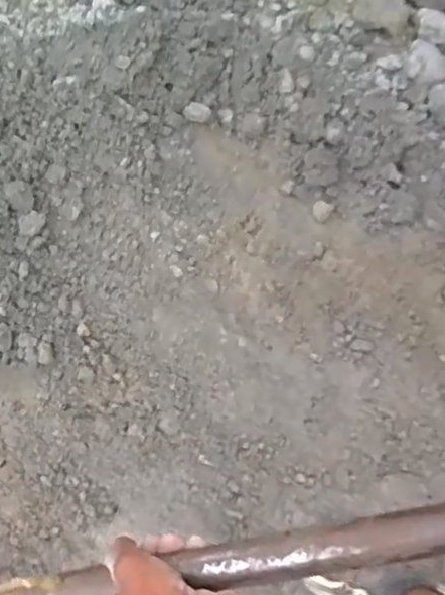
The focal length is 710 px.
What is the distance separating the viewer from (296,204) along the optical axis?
121.8 cm

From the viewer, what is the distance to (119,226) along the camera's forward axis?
3.817ft

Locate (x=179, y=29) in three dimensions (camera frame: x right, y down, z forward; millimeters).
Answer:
(-77, -461, 1229)

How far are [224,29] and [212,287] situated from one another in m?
0.460

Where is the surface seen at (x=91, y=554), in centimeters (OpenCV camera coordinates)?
(-19.3, 37.4, 100.6)

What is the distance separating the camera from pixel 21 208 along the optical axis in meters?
1.123

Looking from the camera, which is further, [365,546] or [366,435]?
[366,435]

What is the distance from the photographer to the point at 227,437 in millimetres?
1092

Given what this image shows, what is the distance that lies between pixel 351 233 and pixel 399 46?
0.352 metres

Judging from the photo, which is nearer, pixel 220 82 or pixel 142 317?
pixel 142 317

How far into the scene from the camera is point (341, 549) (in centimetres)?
50.4

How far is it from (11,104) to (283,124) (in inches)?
17.84

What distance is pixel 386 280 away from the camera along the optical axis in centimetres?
120.1

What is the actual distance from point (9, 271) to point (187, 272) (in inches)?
11.25

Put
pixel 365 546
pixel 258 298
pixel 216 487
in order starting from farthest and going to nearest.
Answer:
pixel 258 298 → pixel 216 487 → pixel 365 546

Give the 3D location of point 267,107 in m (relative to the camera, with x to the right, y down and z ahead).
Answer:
(0.072, -0.325, 1.238)

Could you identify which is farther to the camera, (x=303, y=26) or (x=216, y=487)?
(x=303, y=26)

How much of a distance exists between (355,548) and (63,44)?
99.5 centimetres

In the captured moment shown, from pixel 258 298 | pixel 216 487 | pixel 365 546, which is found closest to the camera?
pixel 365 546

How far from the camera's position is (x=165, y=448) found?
42.01 inches

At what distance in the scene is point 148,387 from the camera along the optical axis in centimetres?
109.1

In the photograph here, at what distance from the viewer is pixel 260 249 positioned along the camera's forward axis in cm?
119.6

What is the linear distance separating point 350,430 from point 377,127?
0.494 metres
